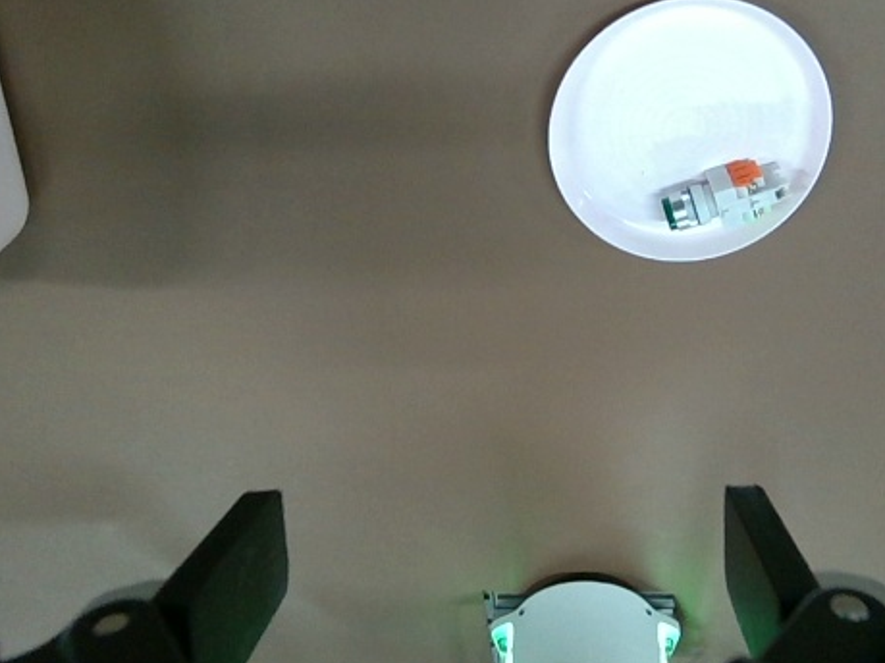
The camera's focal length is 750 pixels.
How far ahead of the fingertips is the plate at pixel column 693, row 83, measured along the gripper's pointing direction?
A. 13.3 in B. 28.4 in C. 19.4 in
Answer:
A. 13.3 in
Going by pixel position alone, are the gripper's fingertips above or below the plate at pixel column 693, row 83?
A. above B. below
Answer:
B. below
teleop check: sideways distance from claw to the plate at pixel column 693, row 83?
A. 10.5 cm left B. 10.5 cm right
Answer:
B. 10.5 cm right
